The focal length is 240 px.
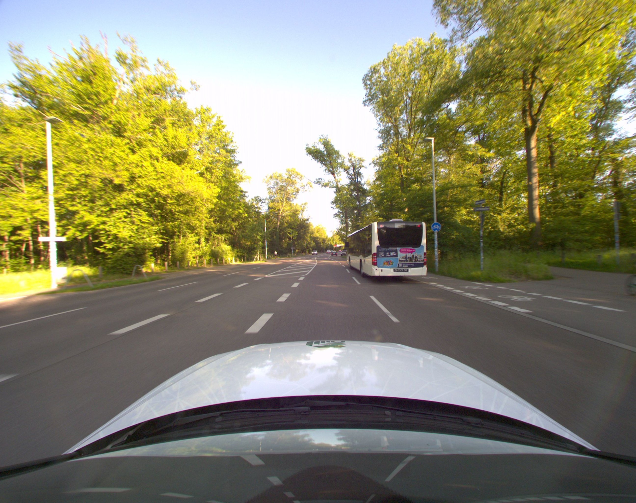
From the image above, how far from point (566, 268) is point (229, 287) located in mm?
18789

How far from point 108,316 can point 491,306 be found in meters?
9.97

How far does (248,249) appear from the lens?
45.2m

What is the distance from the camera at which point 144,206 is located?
18.6 meters

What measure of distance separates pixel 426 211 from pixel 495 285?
838 centimetres

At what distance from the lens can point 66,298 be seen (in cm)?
886

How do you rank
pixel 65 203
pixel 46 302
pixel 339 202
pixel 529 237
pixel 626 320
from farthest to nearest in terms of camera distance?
pixel 339 202
pixel 529 237
pixel 65 203
pixel 46 302
pixel 626 320

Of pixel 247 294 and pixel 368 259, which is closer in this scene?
pixel 247 294

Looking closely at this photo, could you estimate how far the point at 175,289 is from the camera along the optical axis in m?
10.7

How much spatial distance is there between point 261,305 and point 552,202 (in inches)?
1027

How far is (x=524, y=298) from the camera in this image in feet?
24.1

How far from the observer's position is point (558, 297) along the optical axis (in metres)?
7.48

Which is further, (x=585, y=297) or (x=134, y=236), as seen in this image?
(x=134, y=236)

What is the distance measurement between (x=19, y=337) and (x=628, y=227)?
3370 centimetres

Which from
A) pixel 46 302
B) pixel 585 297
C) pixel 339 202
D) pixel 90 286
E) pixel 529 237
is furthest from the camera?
pixel 339 202

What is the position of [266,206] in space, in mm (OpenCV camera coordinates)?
(-16327, -12385, 68887)

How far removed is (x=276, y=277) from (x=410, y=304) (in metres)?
9.74

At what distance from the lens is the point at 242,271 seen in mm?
20819

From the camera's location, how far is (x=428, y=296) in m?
8.00

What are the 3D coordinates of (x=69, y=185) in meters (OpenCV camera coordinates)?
(-14.74, -3.70, 13.87)

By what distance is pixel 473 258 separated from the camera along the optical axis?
13.9 meters

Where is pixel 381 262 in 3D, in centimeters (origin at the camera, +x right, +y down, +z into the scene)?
(253, 51, 1016)

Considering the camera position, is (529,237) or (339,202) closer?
(529,237)
